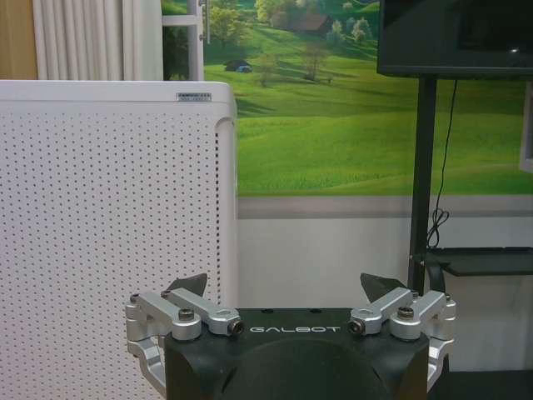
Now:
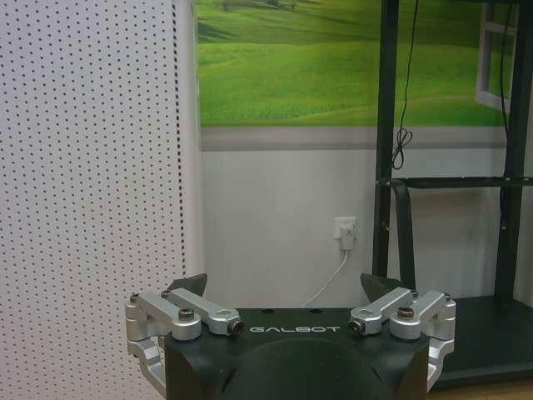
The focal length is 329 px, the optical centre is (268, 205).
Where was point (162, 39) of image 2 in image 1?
[205, 164]
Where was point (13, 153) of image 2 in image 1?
[73, 265]
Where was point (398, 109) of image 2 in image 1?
[435, 178]
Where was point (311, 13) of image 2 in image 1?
[347, 86]
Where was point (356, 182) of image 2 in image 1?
[390, 249]
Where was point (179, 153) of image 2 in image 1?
[218, 266]
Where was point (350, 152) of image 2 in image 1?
[384, 221]
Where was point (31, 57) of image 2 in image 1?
[91, 183]
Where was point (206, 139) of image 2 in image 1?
[241, 207]
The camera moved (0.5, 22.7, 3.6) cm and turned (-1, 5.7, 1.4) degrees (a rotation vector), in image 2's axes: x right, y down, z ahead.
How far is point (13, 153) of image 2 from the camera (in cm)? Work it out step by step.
Match in image 1: (73, 265)
Lens distortion: small
Corrected for the turn = (73, 265) rotated by (1, -5.7, -1.4) degrees = (28, 268)
Parallax in y = 268 - 153 = 115 px
Pixels from centre = 268 - 205 = 63 px
Depth = (focal length × move down - pixels from centre × move ahead) / parallax = (329 × 22.7 - 63 × 3.6) / 115 = (7468.3 - 226.8) / 115 = 7241.5 / 115 = 63.0 cm
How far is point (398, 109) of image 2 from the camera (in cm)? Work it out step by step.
Match in image 1: (435, 178)
Lens distortion: small
Corrected for the turn = (435, 178) rotated by (1, -5.7, -1.4) degrees = (395, 170)
Parallax in y = 170 - 109 = 61 px
Pixels from centre = 170 - 205 = -35 px
Depth = (focal length × move down - pixels from centre × move ahead) / parallax = (329 × 22.7 - (-35) × 3.6) / 61 = (7468.3 - (-126)) / 61 = 7594.3 / 61 = 124.5 cm
